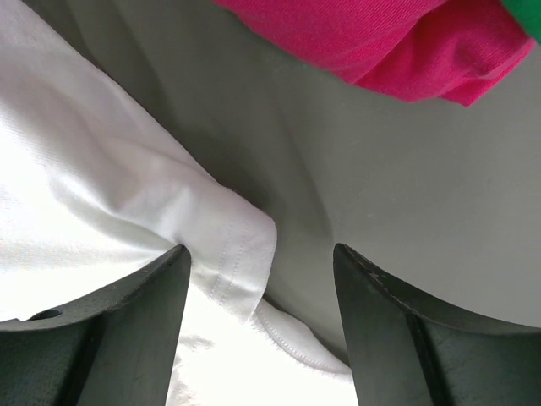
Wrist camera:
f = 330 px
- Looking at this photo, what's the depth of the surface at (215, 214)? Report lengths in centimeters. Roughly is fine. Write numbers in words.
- Fourteen centimetres.
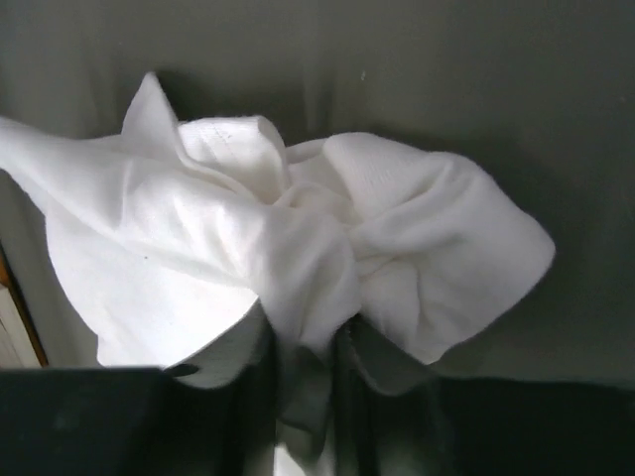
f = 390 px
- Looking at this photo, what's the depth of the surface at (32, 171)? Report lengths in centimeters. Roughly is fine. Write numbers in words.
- Fifteen centimetres.
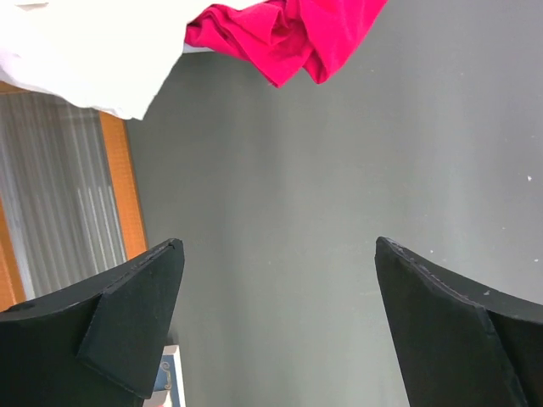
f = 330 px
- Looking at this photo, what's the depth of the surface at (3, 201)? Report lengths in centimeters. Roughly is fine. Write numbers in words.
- Thirty-three centimetres.
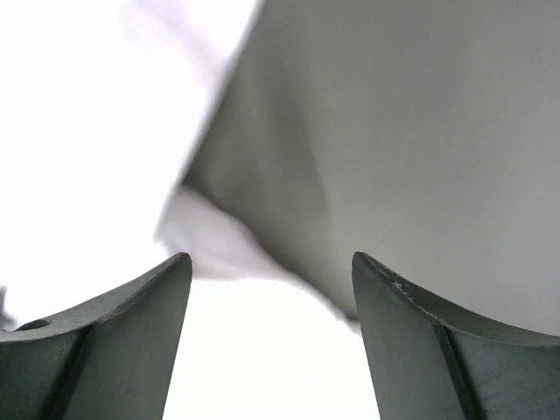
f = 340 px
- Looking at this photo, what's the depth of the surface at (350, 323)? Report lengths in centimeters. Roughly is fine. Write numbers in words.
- Twenty centimetres.
